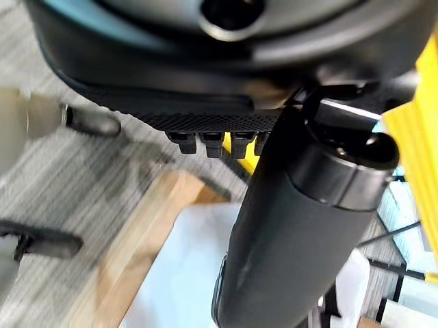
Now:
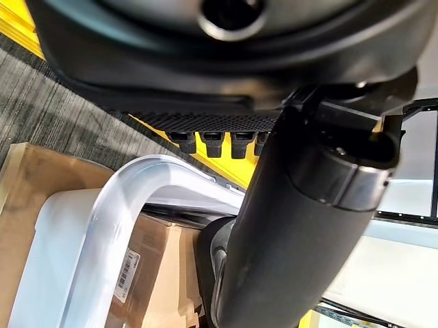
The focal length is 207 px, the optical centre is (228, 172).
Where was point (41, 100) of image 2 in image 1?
hidden
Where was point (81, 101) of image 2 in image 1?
hidden
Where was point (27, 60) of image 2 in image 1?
hidden
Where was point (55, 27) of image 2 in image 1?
on the gripper
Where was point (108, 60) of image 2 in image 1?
on the gripper
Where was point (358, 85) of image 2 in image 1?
on the gripper
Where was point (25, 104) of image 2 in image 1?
hidden
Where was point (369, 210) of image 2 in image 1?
on the gripper
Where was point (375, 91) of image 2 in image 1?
on the gripper
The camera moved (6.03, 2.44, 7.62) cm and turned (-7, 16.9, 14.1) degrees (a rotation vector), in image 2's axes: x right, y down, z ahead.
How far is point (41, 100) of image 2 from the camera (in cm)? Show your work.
In image 1: hidden, so can't triangulate
Estimated depth ≈ 45.9 cm
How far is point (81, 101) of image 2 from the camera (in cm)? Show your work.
In image 1: hidden, so can't triangulate
Estimated depth ≈ 51.8 cm
